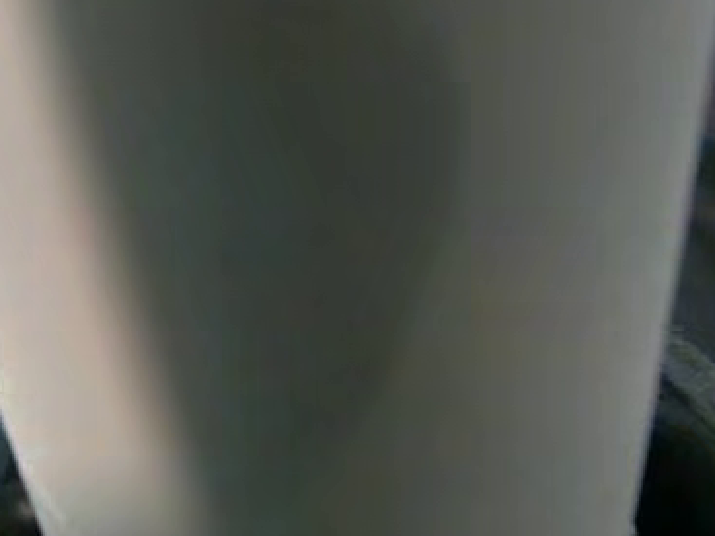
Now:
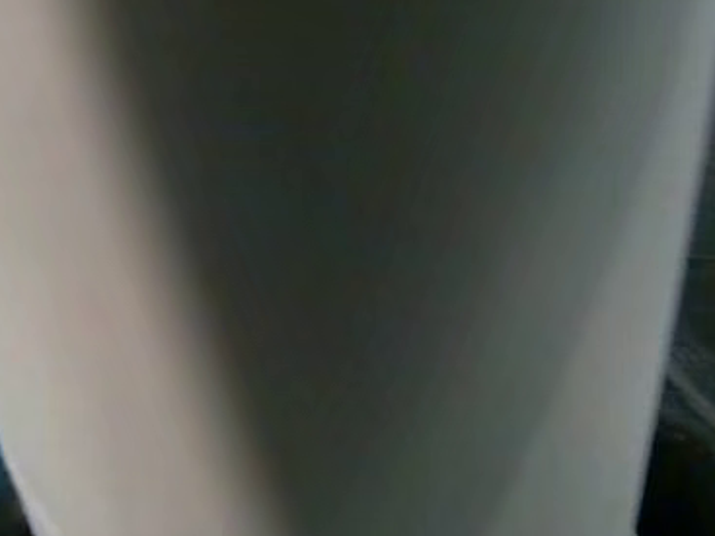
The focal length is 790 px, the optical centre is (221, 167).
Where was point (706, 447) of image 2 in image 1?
on the gripper
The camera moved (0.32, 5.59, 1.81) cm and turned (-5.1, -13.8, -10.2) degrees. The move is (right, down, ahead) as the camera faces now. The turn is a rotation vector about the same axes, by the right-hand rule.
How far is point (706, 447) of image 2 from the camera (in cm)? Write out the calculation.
Match in image 1: it moves with the camera, so can't triangulate
Depth by eye: about 6.3 cm
